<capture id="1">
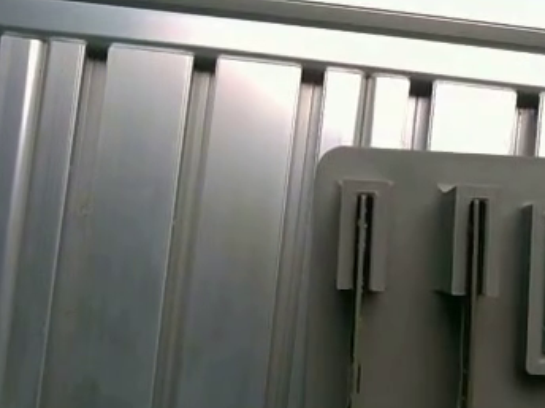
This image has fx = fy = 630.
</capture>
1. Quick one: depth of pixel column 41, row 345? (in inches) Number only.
9.1
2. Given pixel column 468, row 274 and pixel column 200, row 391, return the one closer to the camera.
pixel column 468, row 274
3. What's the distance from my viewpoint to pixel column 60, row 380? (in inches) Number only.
9.0
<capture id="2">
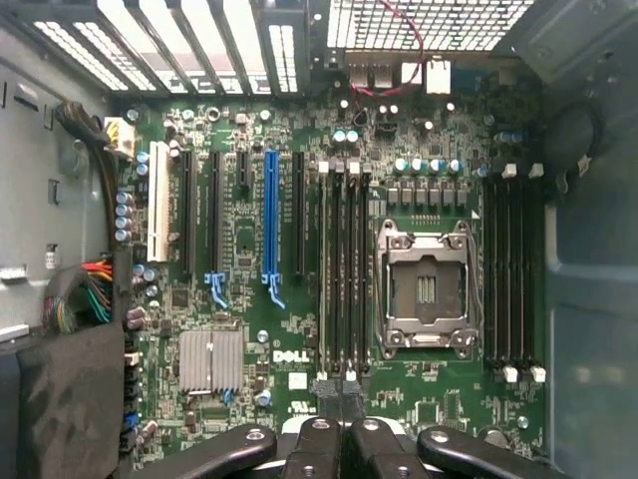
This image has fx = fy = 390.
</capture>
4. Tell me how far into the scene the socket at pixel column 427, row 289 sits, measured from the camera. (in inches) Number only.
11.5
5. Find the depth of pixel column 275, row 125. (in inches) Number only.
11.7
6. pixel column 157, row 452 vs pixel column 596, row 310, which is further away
pixel column 157, row 452
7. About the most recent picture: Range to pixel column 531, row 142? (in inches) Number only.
11.8
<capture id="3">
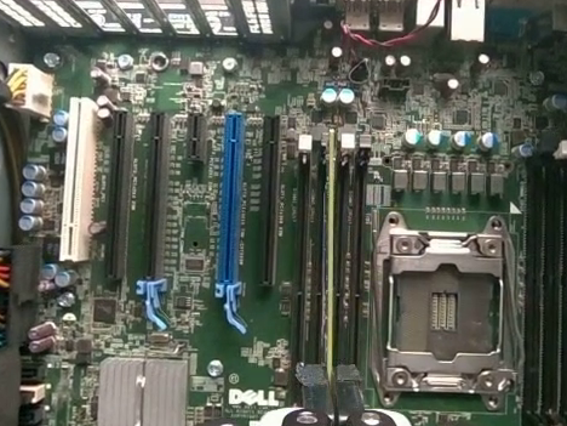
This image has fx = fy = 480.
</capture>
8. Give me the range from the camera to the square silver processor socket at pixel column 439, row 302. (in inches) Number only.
10.0
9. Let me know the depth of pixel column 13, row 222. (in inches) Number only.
10.6
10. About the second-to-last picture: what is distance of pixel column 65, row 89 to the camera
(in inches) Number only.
9.6
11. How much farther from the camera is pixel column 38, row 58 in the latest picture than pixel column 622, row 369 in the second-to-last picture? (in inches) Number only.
1.8
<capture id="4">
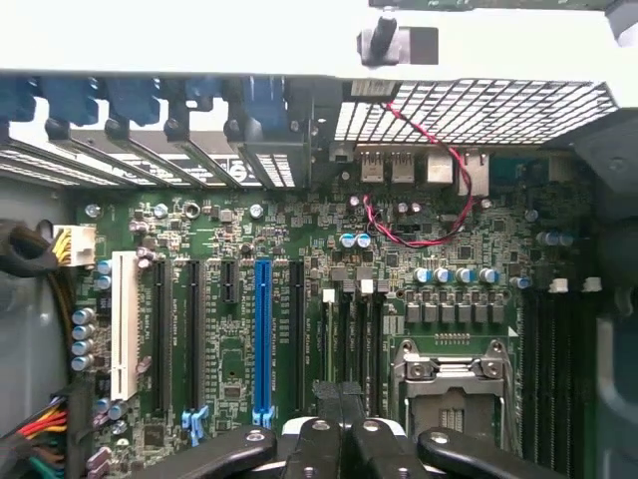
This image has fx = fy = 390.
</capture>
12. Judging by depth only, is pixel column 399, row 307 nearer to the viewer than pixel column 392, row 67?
no
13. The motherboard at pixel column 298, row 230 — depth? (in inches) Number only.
9.5
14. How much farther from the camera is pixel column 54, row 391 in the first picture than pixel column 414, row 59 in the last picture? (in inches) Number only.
5.3
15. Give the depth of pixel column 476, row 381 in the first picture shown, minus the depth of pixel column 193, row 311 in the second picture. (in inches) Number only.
-3.3
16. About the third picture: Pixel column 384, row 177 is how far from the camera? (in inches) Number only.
10.2
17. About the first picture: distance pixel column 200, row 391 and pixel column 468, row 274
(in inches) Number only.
4.1
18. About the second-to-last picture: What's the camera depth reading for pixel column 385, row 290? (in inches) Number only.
10.0
